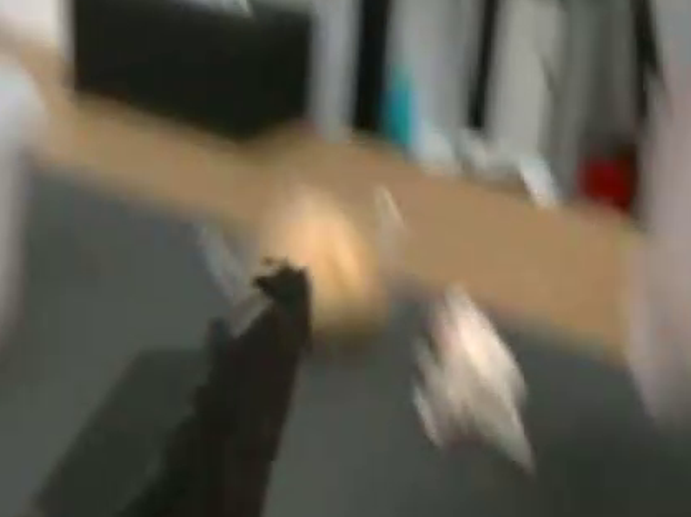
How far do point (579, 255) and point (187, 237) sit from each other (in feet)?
1.06

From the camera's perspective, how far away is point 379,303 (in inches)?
20.55

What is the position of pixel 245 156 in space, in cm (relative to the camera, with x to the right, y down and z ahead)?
(-8.7, -7.1, 79.1)

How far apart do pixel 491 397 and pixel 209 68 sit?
0.44 metres

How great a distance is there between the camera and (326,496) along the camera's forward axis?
39.7cm

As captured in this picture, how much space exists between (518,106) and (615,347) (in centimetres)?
141.1

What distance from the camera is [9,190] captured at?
1.555ft

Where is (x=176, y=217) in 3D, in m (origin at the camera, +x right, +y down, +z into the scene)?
(-0.122, -0.023, 0.652)

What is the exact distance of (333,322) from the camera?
0.51 m

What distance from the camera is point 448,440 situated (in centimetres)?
43.9

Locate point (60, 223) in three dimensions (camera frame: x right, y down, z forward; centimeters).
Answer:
(-19.1, -1.7, 61.8)

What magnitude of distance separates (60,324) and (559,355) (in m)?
0.30

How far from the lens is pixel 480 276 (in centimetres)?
63.9

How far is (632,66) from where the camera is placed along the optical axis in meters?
2.72

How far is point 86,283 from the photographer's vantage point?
21.91 inches

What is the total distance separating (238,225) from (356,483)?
0.29 m

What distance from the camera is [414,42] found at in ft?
4.14

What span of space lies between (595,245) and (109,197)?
0.41 meters
